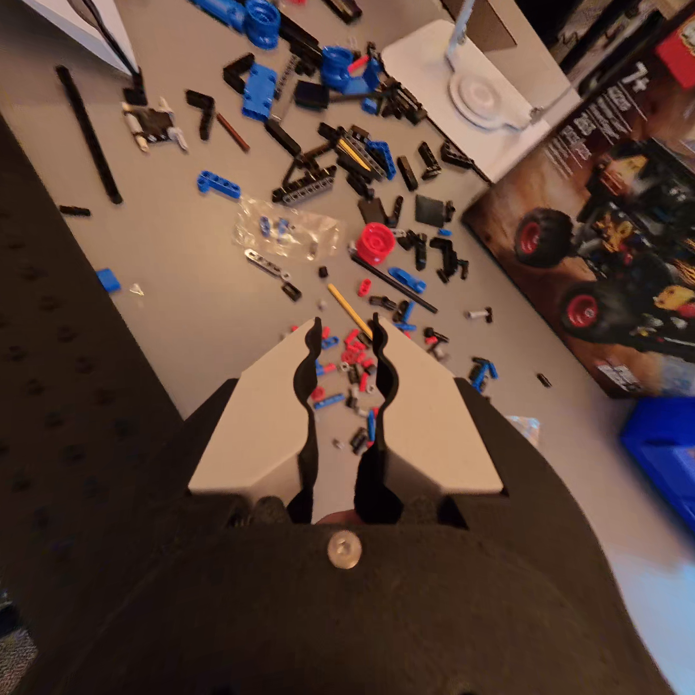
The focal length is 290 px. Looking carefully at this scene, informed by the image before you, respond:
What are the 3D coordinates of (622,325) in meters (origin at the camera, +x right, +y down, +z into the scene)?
(0.248, -0.019, 0.262)

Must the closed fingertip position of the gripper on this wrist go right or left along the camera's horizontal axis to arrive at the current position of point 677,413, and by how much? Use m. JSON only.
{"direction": "right", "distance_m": 0.317}

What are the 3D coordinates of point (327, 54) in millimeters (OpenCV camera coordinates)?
(-20, -281, 279)

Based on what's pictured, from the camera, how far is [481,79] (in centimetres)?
36.3

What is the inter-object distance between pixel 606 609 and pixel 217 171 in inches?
12.29

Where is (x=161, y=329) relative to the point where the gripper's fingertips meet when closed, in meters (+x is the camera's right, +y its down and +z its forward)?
(-0.130, 0.002, 0.051)

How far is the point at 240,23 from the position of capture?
0.275m

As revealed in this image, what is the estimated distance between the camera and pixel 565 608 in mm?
43

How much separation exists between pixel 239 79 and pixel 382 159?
14.5 cm

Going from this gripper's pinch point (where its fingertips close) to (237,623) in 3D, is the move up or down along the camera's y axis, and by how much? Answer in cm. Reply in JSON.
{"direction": "down", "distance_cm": 5.4}

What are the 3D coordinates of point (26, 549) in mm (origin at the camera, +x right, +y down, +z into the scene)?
(-159, 100, 145)

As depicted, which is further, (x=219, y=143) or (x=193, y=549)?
(x=219, y=143)

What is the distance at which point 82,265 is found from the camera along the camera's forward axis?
188 mm

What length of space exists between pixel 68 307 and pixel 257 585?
0.210 metres

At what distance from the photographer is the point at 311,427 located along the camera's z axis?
77 millimetres

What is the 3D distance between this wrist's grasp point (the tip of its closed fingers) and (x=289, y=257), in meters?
0.121

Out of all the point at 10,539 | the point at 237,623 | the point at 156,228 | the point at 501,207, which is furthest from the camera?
the point at 501,207

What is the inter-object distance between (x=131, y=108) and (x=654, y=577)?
0.620m

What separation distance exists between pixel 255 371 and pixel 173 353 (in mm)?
140

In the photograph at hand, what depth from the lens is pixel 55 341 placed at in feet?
0.551

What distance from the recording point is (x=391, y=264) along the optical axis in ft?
0.901

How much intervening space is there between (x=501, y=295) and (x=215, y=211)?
11.13 inches

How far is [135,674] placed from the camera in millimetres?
37

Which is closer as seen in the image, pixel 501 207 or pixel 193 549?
pixel 193 549

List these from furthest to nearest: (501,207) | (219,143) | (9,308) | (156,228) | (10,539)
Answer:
(501,207), (219,143), (156,228), (9,308), (10,539)

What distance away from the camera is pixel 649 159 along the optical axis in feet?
0.622

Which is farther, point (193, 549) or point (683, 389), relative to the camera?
point (683, 389)
